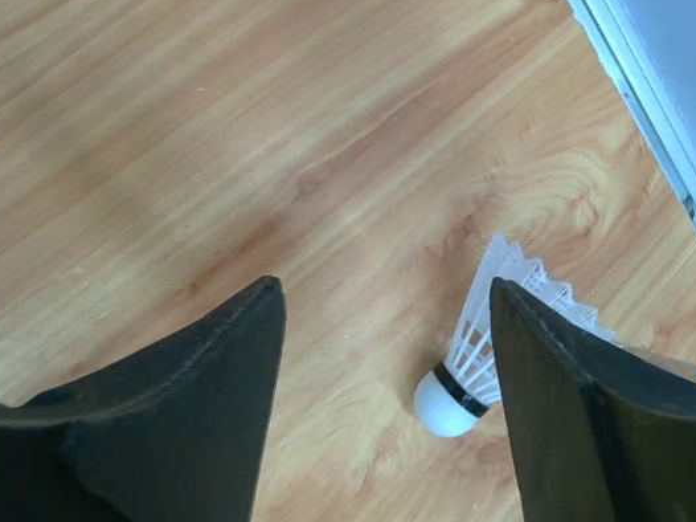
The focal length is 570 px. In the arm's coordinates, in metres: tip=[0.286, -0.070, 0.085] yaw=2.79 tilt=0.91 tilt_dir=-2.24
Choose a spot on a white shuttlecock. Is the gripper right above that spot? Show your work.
White shuttlecock: pixel (478, 359)
Going straight down, the gripper lands at: (306, 265)
Gap right in the picture: about 0.059 m
Gap up in the picture: about -0.035 m
Picture right, in the arm's axes = (cos(yaw), sin(yaw)) = (cos(2.79), sin(2.79)) = (-0.939, 0.344)
Picture up, in the arm's axes = (-sin(yaw), cos(yaw)) = (-0.344, -0.939)
Move = gap right * picture right + gap up * picture up = 0.059 * (-0.939, 0.344) + (-0.035) * (-0.344, -0.939) = (-0.043, 0.053) m
Target = tip + move = (0.286, -0.070) + (-0.043, 0.053) = (0.243, -0.017) m
Length of the move = sqrt((-0.043)^2 + 0.053^2) = 0.068 m
Lined up (within 0.02 m)? 0.068 >= 0.02, so no
